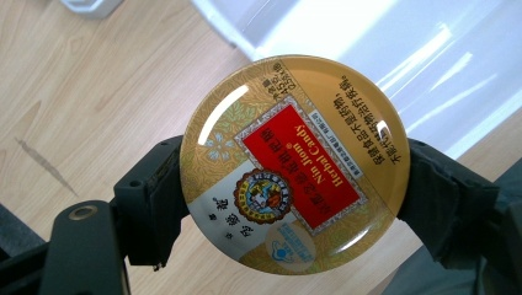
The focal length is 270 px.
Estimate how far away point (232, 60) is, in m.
0.263
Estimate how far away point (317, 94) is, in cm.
6.6
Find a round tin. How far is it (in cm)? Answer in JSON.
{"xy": [296, 150], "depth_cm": 6.9}
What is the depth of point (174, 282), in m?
0.301
